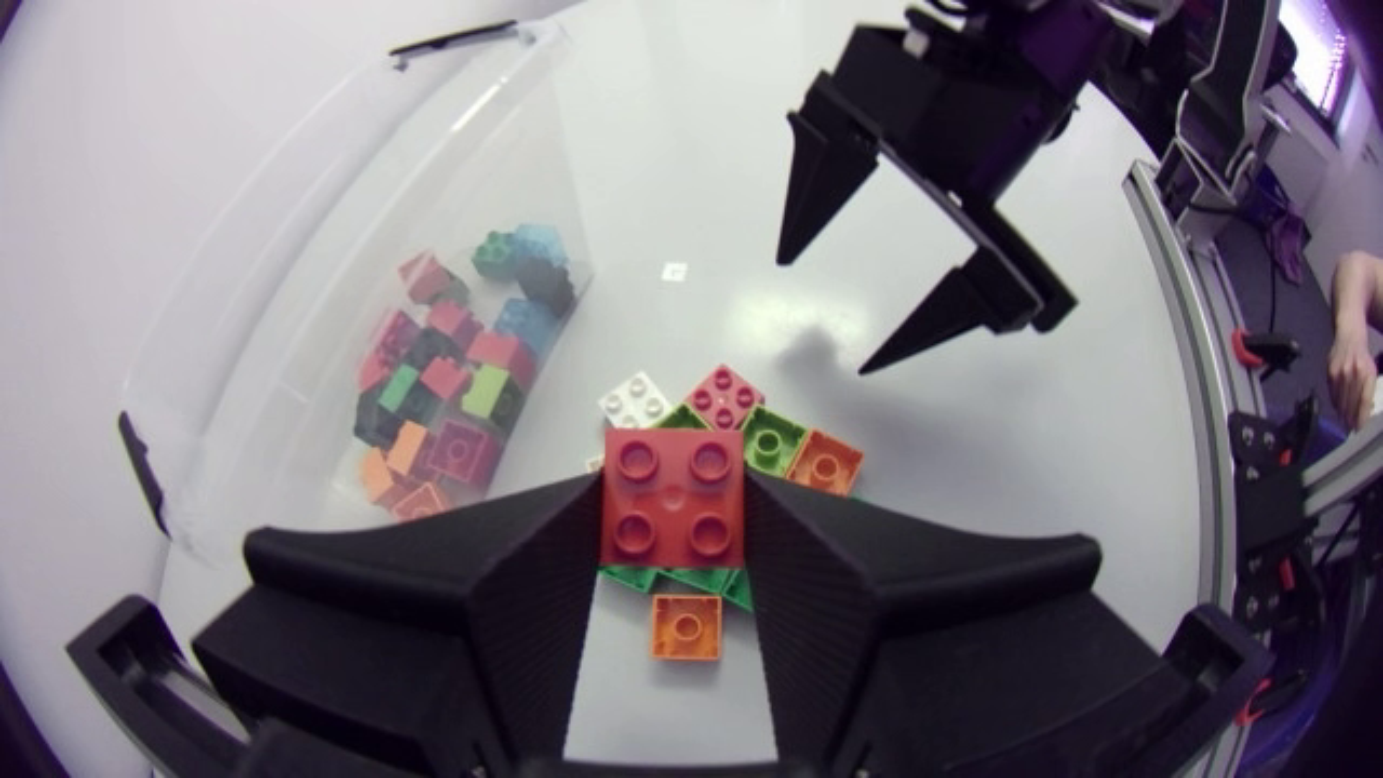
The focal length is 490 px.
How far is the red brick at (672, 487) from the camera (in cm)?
10.4
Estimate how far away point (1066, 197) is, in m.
0.320
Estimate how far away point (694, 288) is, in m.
0.323
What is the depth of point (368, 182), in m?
0.283
